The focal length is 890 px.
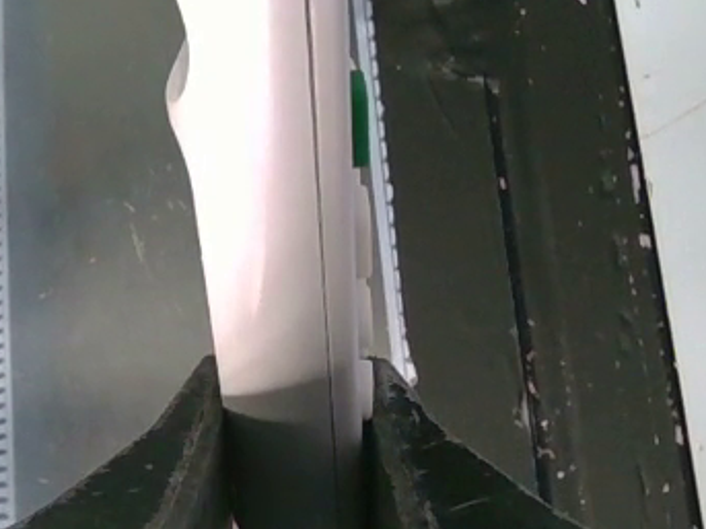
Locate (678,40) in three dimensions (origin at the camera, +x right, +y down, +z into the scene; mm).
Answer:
(130, -90, 361)

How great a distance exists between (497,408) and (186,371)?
8.11 inches

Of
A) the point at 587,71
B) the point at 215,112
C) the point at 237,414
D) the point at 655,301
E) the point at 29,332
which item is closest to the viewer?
the point at 215,112

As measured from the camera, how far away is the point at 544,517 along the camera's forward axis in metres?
0.080

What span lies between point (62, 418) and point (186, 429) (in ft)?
1.729

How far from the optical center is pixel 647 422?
1.155 ft

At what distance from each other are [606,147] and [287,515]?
0.295 m

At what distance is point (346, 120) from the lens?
0.300ft

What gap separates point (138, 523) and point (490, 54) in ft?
1.190

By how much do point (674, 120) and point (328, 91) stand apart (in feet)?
0.993

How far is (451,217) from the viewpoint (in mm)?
413

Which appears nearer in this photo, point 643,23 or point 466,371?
point 643,23

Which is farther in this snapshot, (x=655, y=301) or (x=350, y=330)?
(x=655, y=301)

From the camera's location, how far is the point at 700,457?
34.1 centimetres

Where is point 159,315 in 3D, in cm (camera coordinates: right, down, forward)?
(-11.9, 3.2, 53.8)

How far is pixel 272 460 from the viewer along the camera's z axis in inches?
4.28

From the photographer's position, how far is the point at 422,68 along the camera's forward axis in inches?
16.91

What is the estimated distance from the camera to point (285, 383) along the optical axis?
0.103 m

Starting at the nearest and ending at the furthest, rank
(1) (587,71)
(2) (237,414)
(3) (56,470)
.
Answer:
(2) (237,414) < (1) (587,71) < (3) (56,470)

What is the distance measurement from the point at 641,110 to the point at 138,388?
0.337m

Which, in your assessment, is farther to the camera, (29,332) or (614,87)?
(29,332)

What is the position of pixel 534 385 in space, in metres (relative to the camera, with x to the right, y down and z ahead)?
(0.076, 0.052, 0.381)

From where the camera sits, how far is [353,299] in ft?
0.329
